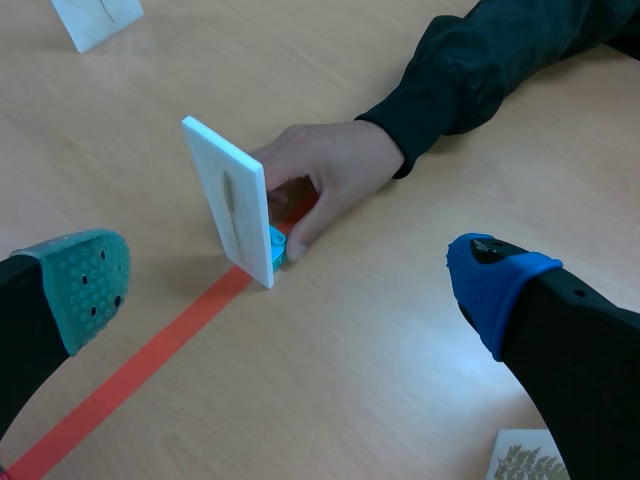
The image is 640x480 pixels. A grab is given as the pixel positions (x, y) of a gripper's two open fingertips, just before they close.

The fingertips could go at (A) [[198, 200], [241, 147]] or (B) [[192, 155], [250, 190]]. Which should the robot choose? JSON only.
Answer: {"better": "A", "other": "finger_hits_object"}

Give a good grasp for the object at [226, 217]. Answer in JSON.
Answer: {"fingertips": [[174, 148], [290, 215]]}

